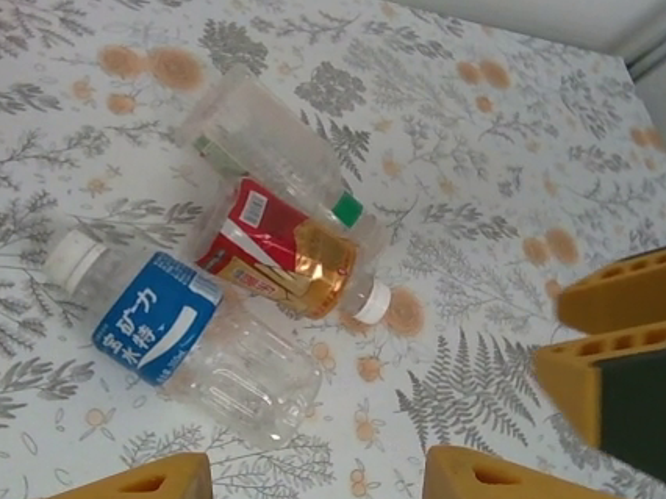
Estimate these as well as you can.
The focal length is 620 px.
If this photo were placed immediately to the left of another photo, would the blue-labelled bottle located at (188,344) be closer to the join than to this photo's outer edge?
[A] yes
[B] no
B
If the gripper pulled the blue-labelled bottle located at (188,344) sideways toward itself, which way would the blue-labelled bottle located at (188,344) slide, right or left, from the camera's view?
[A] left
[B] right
B
